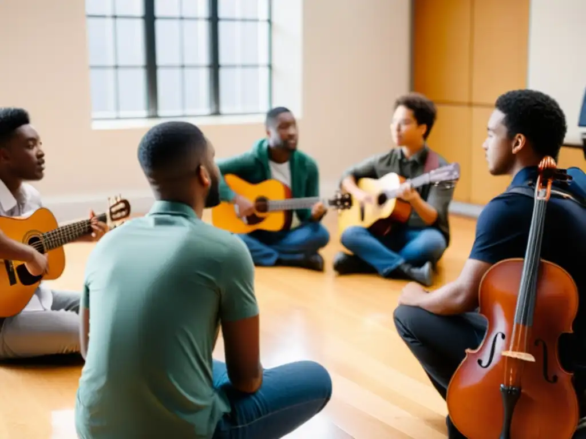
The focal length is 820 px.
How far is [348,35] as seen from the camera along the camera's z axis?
22.2ft

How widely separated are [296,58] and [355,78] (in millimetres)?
546

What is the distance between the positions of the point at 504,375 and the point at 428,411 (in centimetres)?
73

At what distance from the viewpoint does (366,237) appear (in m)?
4.42

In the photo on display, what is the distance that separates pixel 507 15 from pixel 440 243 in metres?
2.40

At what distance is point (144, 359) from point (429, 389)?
1.47m

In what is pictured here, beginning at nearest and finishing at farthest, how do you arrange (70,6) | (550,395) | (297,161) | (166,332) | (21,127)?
1. (166,332)
2. (550,395)
3. (21,127)
4. (297,161)
5. (70,6)

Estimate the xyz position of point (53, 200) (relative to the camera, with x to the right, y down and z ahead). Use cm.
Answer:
(-173, -14, 591)

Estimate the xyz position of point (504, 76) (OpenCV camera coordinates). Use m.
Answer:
(1.55, -1.05, 6.02)

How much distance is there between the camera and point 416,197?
423cm

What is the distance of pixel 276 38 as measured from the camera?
6.84 meters

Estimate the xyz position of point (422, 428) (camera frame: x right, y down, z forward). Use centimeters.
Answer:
(41, 66, 258)

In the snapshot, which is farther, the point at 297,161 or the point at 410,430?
the point at 297,161

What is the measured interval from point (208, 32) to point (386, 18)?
150cm

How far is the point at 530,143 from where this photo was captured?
7.38ft

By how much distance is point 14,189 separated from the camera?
10.5 feet

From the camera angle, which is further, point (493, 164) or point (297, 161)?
point (297, 161)

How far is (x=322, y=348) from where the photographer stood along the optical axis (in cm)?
332

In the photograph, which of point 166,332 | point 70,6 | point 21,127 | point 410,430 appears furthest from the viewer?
point 70,6

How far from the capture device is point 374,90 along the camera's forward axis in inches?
274

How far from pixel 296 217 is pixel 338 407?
2.11m

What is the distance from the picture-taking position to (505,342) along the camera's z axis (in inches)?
80.7

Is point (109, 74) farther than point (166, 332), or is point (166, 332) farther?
point (109, 74)
